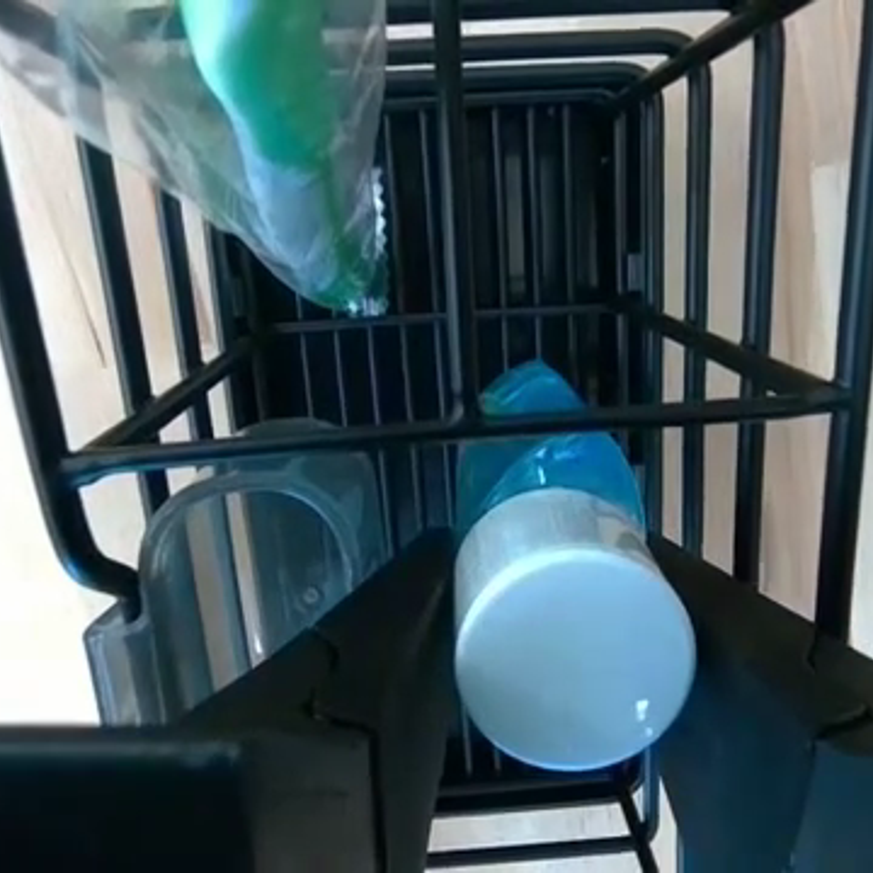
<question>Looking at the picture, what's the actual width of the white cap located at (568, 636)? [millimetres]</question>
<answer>It measures about 23 millimetres.</answer>
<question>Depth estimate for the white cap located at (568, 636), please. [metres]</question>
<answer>About 0.076 metres.</answer>
